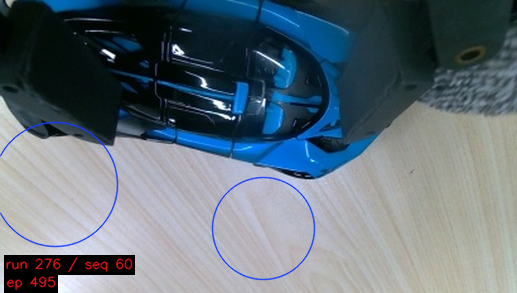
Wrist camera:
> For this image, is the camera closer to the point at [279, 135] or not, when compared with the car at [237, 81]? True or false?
false
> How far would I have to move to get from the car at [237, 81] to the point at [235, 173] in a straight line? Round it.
8 centimeters
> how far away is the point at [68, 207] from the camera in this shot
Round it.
17 centimeters
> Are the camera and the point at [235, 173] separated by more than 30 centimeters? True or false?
false
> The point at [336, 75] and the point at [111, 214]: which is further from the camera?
the point at [111, 214]
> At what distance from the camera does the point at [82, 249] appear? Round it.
19 centimeters
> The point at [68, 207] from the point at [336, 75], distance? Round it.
18 centimeters
